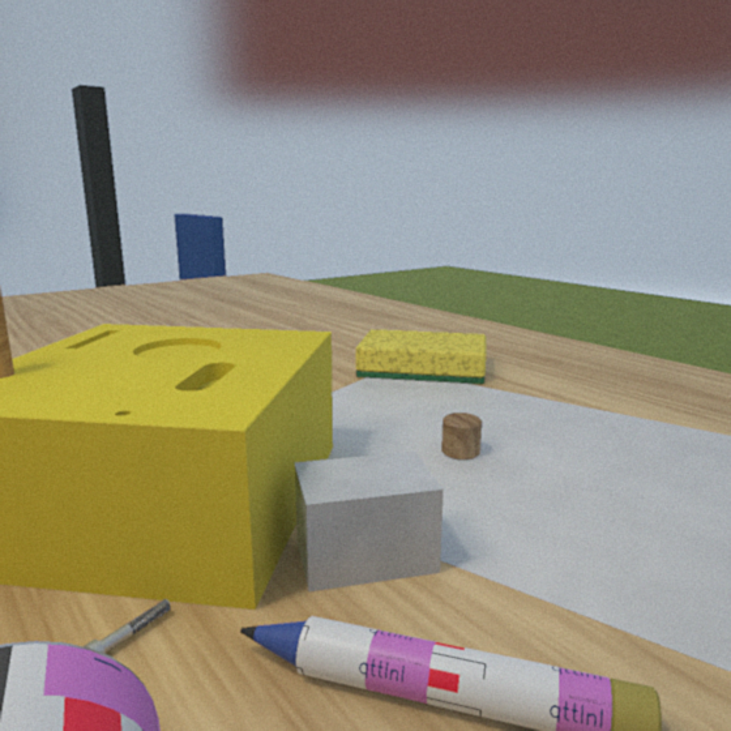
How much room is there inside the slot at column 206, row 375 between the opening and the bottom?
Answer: Roughly 0.9 cm
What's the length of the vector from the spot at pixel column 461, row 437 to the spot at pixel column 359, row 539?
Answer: Roughly 13.6 cm
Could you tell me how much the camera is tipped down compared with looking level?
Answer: Roughly 16 degrees
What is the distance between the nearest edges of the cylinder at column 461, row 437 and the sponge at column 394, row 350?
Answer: Roughly 13.1 cm
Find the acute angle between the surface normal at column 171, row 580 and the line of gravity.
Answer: Roughly 90 degrees
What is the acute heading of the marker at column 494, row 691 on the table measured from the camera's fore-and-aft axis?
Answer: Roughly 73 degrees
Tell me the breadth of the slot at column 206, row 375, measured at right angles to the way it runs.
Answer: Roughly 1.6 cm
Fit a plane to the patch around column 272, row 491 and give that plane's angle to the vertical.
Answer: Roughly 0 degrees
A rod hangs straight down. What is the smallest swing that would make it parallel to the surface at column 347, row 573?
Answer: Roughly 0 degrees
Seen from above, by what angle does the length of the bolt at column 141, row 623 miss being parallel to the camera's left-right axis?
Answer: Roughly 55 degrees
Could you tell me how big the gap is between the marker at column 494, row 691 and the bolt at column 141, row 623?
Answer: Roughly 3.7 cm
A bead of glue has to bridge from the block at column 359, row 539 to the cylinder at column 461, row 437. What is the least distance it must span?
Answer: Roughly 8.2 cm
